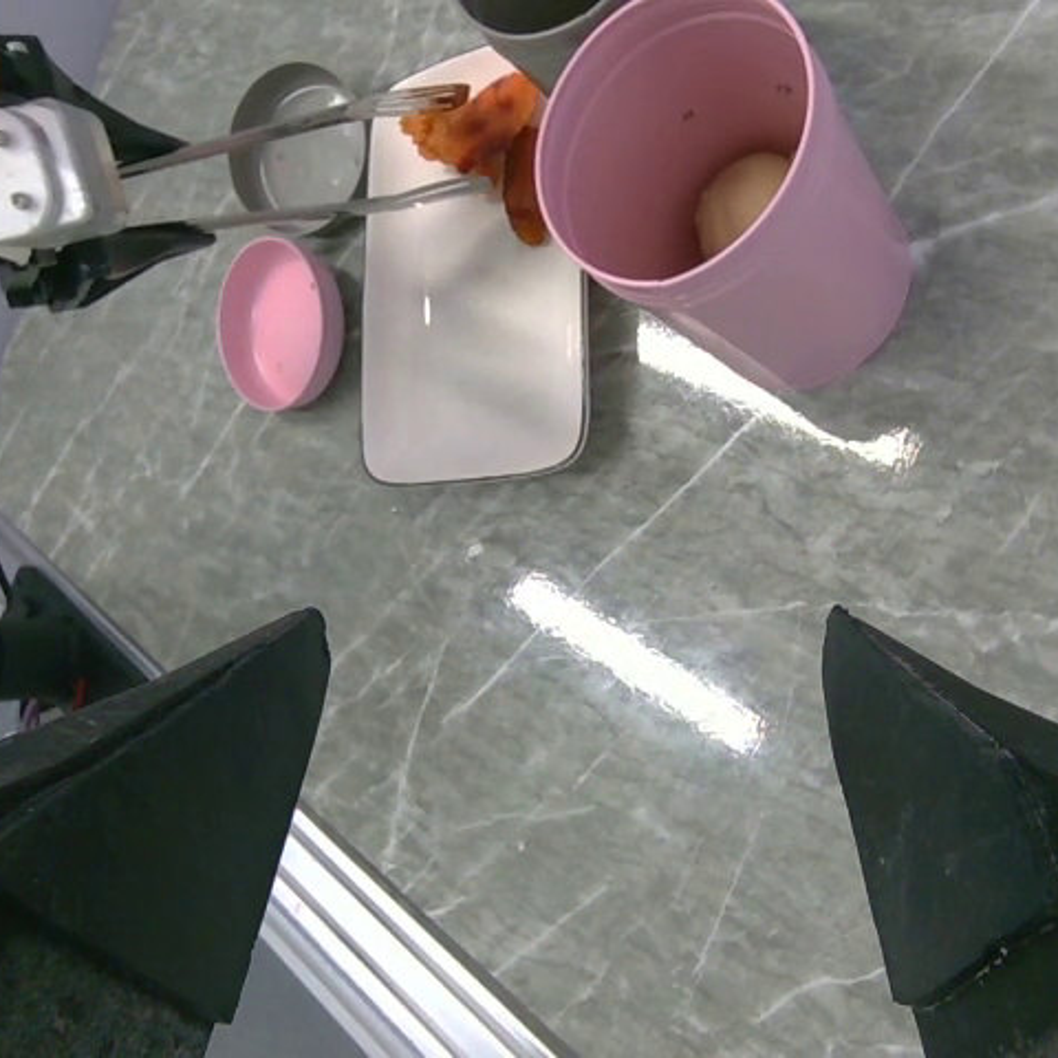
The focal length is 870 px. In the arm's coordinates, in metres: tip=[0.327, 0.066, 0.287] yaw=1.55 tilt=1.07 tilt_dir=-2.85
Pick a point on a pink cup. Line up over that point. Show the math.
Pink cup: pixel (726, 177)
Going straight down, the gripper lands at: (898, 627)
Error right in the picture ≈ -0.060 m
Error up in the picture ≈ 0.209 m
Picture right, in the arm's axes = (cos(yaw), sin(yaw)) = (cos(1.55), sin(1.55)) = (0.021, 1.000)
Picture up, in the arm's axes = (-sin(yaw), cos(yaw)) = (-1.000, 0.021)
Move = error right × picture right + error up × picture up = -0.060 × (0.021, 1.000) + 0.209 × (-1.000, 0.021) = (-0.210, -0.056) m
New position = tip + move = (0.327, 0.066) + (-0.210, -0.056) = (0.117, 0.010) m
Length of the move = √((-0.210)² + (-0.056)²) = 0.217 m
Lined up before the move (within 0.02 m)? 0.217 ≥ 0.02, so no
